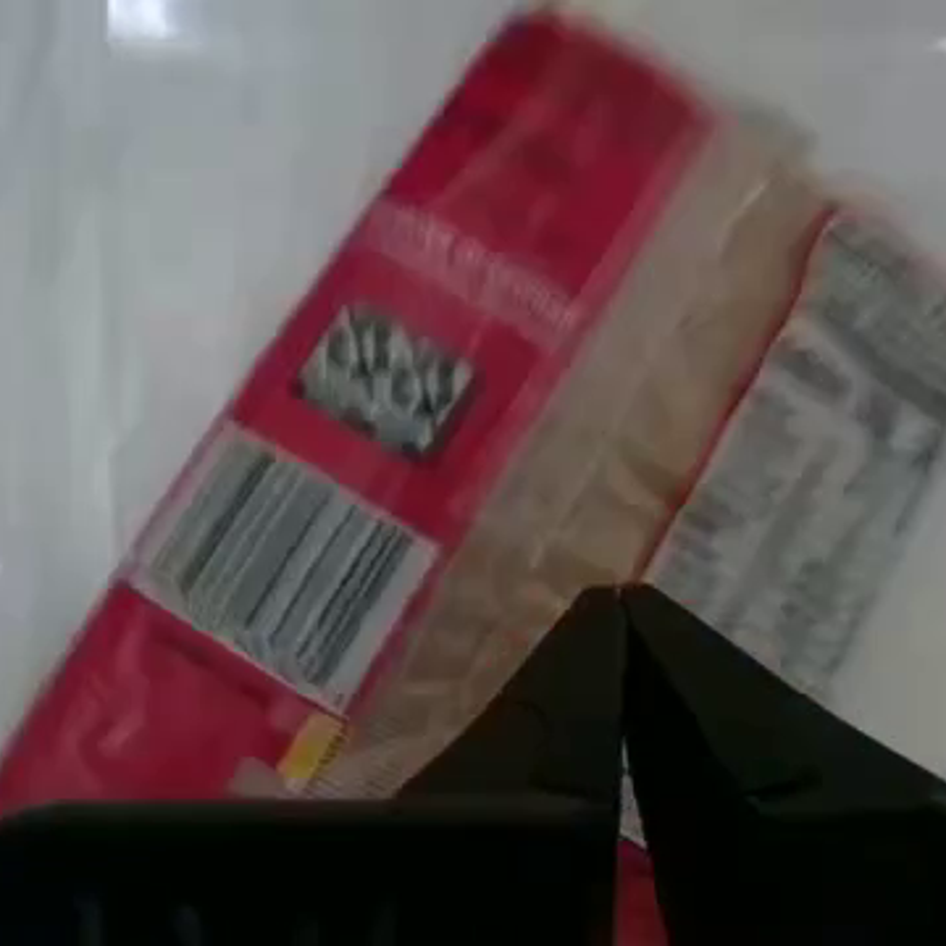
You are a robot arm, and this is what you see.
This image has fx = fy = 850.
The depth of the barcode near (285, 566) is 12.9 cm.
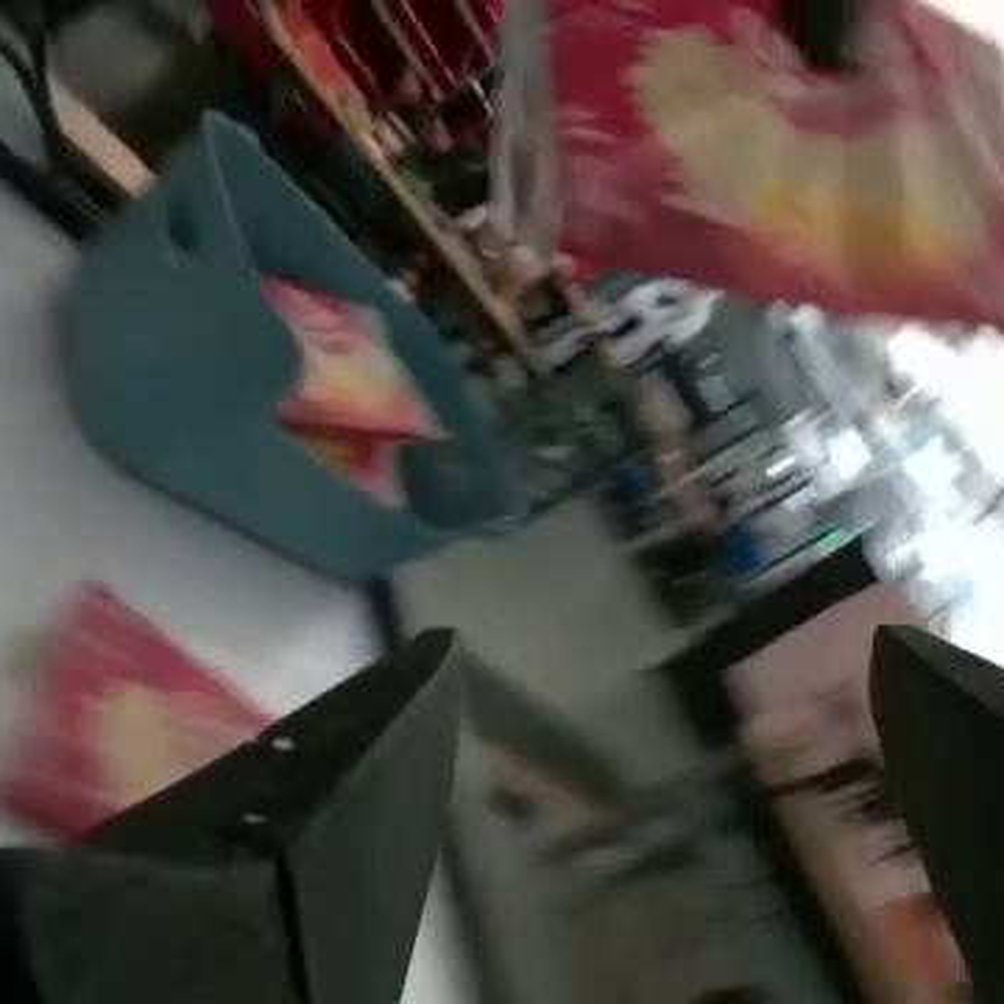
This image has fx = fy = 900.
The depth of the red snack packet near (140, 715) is 33.5 cm.
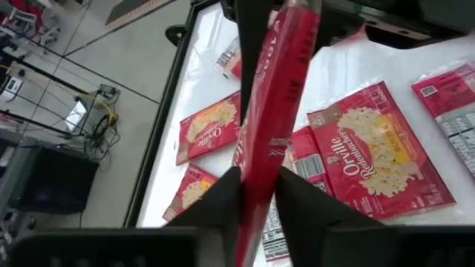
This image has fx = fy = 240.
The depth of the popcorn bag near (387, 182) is 25.7 cm.
